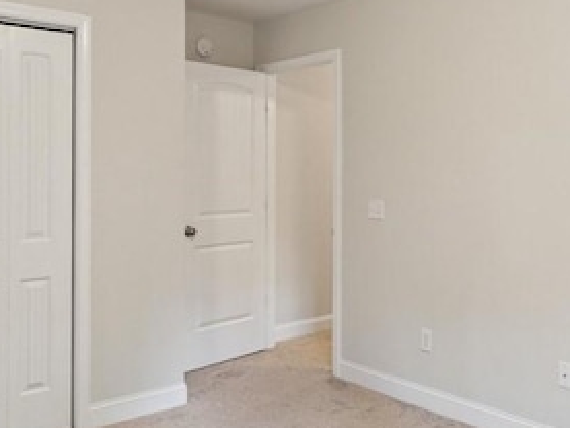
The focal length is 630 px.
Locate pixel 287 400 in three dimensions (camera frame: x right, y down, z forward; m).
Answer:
(0.01, 1.04, 3.59)

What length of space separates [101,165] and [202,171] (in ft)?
3.36

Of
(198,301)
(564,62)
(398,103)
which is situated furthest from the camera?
(198,301)

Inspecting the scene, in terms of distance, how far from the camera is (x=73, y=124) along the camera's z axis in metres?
3.13

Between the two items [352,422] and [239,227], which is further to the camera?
[239,227]

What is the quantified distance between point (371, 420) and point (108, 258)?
159 cm

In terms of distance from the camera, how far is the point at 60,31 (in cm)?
308

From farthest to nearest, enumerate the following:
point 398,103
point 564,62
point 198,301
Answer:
point 198,301 → point 398,103 → point 564,62

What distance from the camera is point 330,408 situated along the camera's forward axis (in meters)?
3.46

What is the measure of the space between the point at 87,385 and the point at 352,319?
1.58 m

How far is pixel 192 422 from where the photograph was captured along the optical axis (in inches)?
129

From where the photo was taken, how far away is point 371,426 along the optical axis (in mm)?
3211

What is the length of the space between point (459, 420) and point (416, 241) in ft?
3.12

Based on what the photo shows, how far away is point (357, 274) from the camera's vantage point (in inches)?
152

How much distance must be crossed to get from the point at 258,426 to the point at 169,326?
0.72 meters

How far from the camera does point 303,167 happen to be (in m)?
4.82

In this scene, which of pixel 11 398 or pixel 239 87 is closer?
pixel 11 398

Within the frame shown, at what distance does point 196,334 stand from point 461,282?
5.91ft

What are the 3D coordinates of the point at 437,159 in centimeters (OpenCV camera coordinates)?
(82, -29, 336)

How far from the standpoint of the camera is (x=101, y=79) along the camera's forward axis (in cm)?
316

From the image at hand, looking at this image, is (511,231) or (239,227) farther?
(239,227)

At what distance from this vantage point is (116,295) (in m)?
3.28

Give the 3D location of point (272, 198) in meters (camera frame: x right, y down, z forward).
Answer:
(-0.09, -0.11, 4.55)
